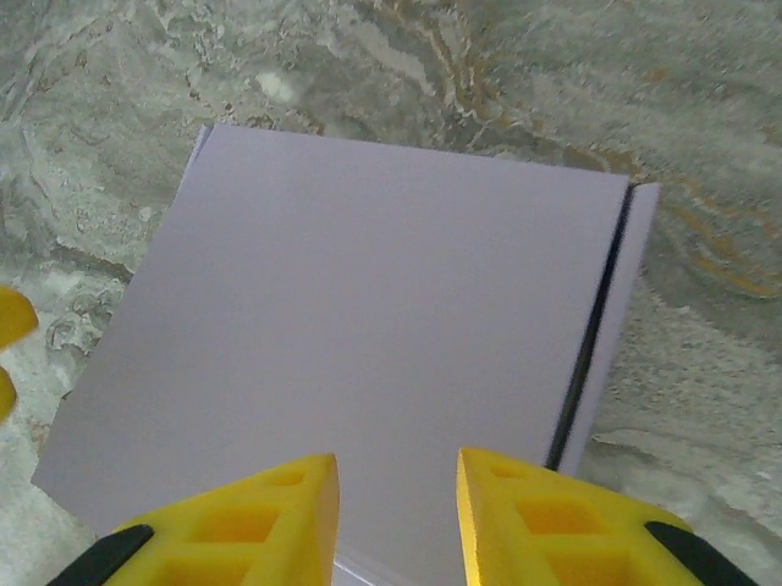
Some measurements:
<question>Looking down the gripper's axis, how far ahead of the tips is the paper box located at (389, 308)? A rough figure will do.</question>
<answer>3in</answer>
